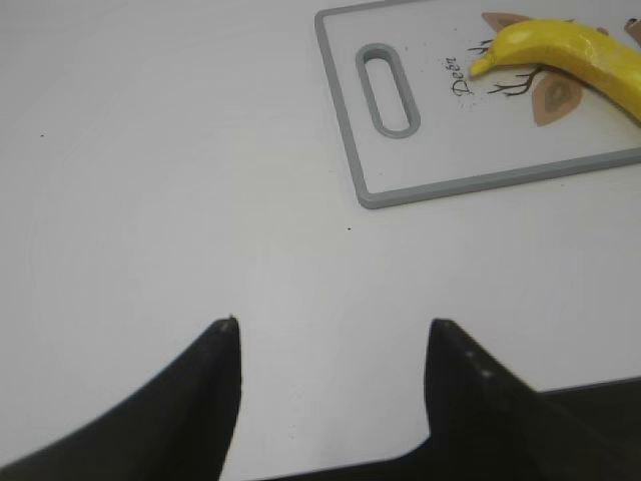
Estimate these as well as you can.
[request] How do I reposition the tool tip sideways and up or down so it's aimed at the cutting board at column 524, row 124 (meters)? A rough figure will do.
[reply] 0.16 m to the right / 0.01 m up
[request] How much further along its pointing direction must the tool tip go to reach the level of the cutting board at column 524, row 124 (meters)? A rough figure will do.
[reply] about 0.32 m
